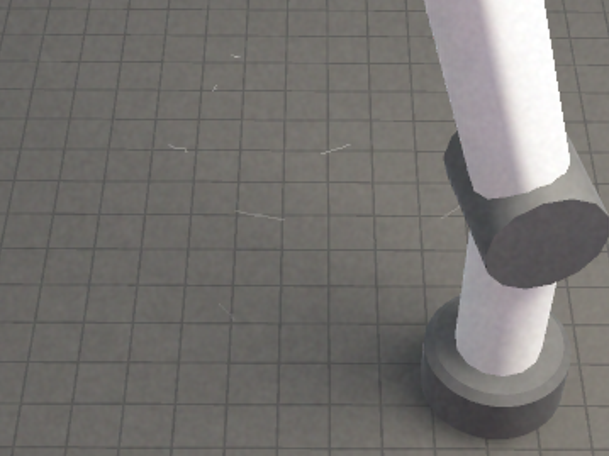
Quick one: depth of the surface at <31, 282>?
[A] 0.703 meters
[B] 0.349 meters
[A]
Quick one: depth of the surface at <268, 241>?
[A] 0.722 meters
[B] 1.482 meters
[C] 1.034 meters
[A]
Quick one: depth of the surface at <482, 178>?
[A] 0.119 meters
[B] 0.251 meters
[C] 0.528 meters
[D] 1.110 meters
[C]
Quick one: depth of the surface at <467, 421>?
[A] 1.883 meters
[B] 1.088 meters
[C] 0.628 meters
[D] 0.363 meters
[C]
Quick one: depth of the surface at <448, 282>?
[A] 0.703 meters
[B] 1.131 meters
[A]
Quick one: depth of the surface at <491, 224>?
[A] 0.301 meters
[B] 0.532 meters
[B]
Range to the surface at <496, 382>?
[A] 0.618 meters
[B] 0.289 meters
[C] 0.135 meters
[A]
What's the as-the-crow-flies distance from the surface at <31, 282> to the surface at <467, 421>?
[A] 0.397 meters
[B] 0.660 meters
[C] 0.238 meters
[C]
